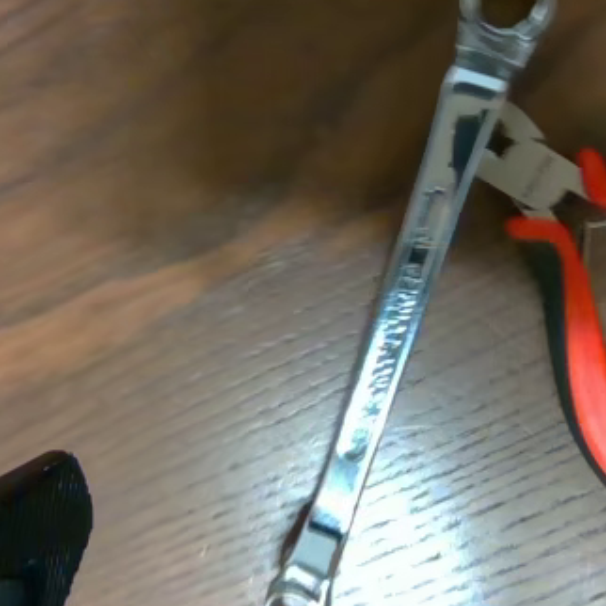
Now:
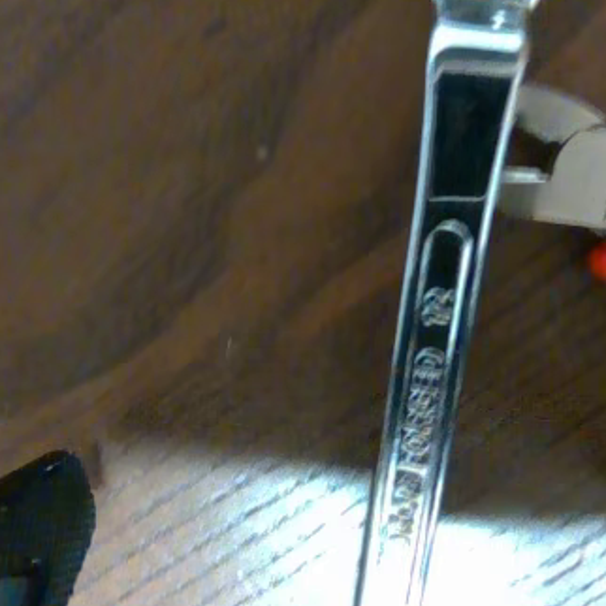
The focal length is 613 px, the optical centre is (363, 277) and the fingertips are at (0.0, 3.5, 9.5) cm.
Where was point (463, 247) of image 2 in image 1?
[440, 206]
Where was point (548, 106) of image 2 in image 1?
[515, 117]
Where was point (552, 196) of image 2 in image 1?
[499, 171]
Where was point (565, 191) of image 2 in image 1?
[507, 171]
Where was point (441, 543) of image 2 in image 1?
[399, 406]
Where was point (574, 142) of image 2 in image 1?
[523, 143]
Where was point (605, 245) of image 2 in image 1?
[517, 213]
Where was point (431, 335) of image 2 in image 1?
[417, 256]
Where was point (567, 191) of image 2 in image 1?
[508, 171]
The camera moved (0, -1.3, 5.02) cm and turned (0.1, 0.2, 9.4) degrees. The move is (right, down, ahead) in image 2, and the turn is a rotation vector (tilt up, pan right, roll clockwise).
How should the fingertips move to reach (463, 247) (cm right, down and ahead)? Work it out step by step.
Match in image 1: (440, 206)
Lens distortion: small
Corrected for the turn = (440, 206) rotated by (-0.1, -0.2, -9.4) degrees = (425, 196)
Disparity in y = 196 - 247 = -51 px
Pixels from centre = 196 - 277 = -81 px
Depth = (focal length * move down - pixels from centre * move ahead) / disparity = (613 * (-1.3) - (-81) * 5.02) / (-51) = (-796.9 - (-406.62)) / (-51) = -390.28 / (-51) = 7.7 cm
Right of the camera = (x - centre x) * depth / focal length = (463 - 363) * 7.7 / 613 = 1.3 cm
Down from the camera = (y - centre y) * depth / focal length = (247 - 277) * 7.7 / 613 = -0.4 cm
From the fingertips = (right, down, depth) - fingertips = (1.3, -0.4, 7.7) - (0.0, 3.5, 9.5) = (1.3, -3.9, -1.8) cm
Would the fingertips close on that exact spot? no
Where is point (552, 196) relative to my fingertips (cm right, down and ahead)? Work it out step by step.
Match in image 1: (499, 171)
Lens distortion: small
Corrected for the turn = (499, 171) rotated by (-0.1, -0.2, -9.4) degrees = (478, 152)
Disparity in x = 478 - 552 = -74 px
Pixels from centre = 478 - 363 = 115 px
Depth = (focal length * move right - pixels from centre * move ahead) / disparity = (613 * 0 - 115 * 5.02) / (-74) = (0 - 577.3) / (-74) = -577.3 / (-74) = 7.8 cm
Right of the camera = (x - centre x) * depth / focal length = (552 - 363) * 7.8 / 613 = 2.4 cm
Down from the camera = (y - centre y) * depth / focal length = (196 - 277) * 7.8 / 613 = -1.0 cm
From the fingertips = (right, down, depth) - fingertips = (2.4, -1.0, 7.8) - (0.0, 3.5, 9.5) = (2.4, -4.5, -1.7) cm
Would the fingertips close on that exact spot? no
